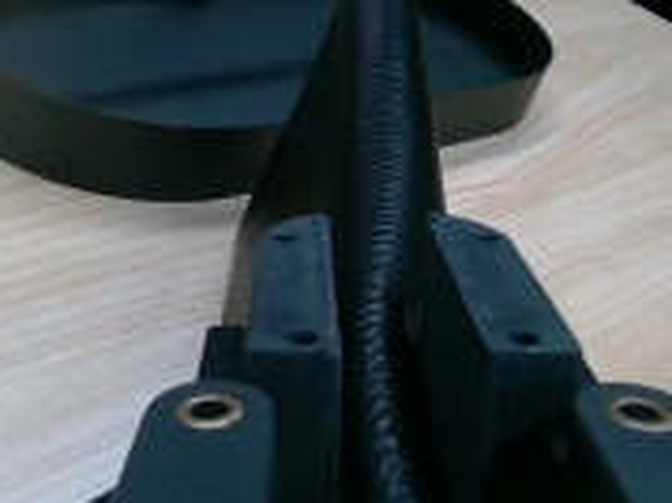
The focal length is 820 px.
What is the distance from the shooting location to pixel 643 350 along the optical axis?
0.283 m

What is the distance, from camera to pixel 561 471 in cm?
7.7

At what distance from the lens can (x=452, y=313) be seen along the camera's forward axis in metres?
0.089

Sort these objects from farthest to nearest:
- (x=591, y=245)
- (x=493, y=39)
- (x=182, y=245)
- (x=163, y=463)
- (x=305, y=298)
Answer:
(x=493, y=39)
(x=591, y=245)
(x=182, y=245)
(x=305, y=298)
(x=163, y=463)

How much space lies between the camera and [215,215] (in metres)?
0.273

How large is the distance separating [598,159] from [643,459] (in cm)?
34.5

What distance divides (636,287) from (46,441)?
221 mm

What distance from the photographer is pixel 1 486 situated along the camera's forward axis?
0.176 metres

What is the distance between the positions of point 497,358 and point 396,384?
2.5 cm

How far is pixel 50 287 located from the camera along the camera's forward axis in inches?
8.87

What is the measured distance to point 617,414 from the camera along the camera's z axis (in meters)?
0.073

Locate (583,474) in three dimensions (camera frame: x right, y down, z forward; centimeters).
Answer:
(2.1, 1.9, 7.0)

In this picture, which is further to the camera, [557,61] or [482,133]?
[557,61]

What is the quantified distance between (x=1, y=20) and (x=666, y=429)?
32.9cm

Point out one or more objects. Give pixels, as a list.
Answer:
- wallet (384, 163)

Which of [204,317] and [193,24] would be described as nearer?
[204,317]

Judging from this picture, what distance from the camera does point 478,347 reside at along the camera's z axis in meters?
0.079

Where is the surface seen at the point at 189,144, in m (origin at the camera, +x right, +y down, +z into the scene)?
(-0.047, -0.034, 0.260)
